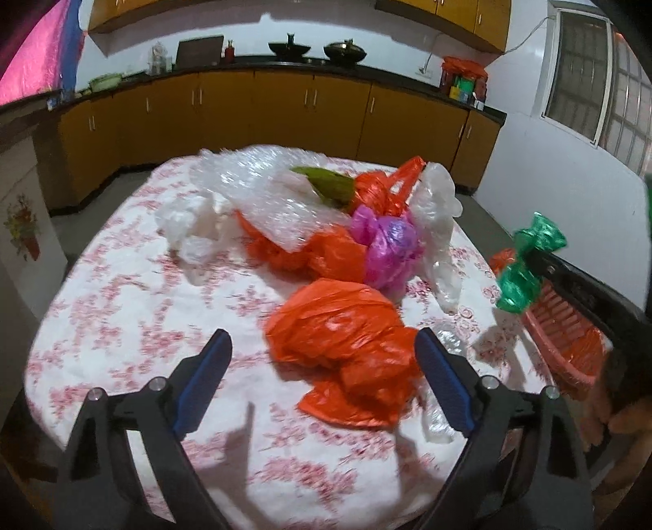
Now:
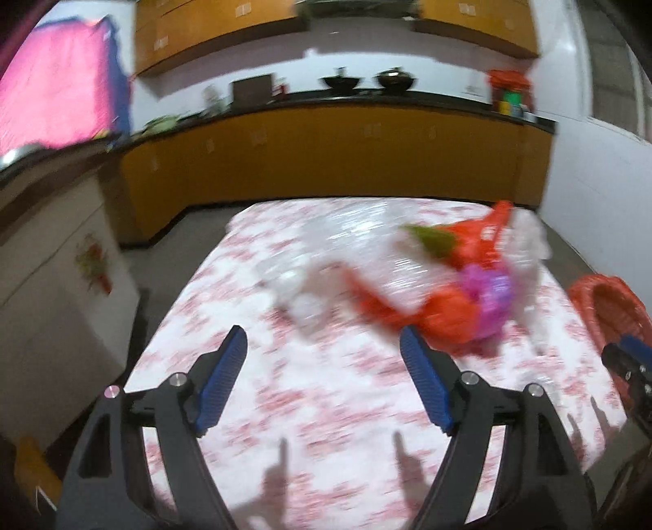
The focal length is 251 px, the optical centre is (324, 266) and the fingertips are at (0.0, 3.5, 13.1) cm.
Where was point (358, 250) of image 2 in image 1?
[246, 189]
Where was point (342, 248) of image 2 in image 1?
[230, 188]
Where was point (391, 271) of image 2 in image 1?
[276, 209]
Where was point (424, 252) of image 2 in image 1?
[315, 195]
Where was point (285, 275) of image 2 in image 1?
[176, 216]
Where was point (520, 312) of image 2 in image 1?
[427, 266]
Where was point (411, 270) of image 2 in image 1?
[297, 210]
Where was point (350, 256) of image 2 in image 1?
[237, 195]
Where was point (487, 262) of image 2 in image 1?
[391, 213]
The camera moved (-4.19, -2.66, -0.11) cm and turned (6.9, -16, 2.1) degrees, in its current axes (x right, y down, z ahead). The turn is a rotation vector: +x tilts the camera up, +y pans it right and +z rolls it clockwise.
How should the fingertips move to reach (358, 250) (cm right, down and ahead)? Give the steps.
In image 1: (246, 189)
Lens distortion: too large to triangulate
Depth by eye ≈ 22.1 cm
Right of the camera = (x − centre x) × depth ÷ focal length = (358 − 324) × 22.1 ÷ 251 = 3.0 cm
Down from the camera = (y − centre y) × depth ÷ focal length = (250 − 266) × 22.1 ÷ 251 = -1.4 cm
From the fingertips = (right, down, depth) − fingertips = (3.0, -1.4, 22.1) − (0.0, 3.5, 13.1) = (3.0, -4.9, 9.0) cm
Would closing now pinch that exact spot? no
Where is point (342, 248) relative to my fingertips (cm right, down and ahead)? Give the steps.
In image 1: (230, 188)
Lens distortion: too large to triangulate
Depth by eye ≈ 22.5 cm
Right of the camera = (x − centre x) × depth ÷ focal length = (342 − 324) × 22.5 ÷ 251 = 1.6 cm
Down from the camera = (y − centre y) × depth ÷ focal length = (248 − 266) × 22.5 ÷ 251 = -1.6 cm
From the fingertips = (right, down, depth) − fingertips = (1.6, -1.6, 22.5) − (0.0, 3.5, 13.1) = (1.6, -5.1, 9.4) cm
Would closing now pinch that exact spot? no
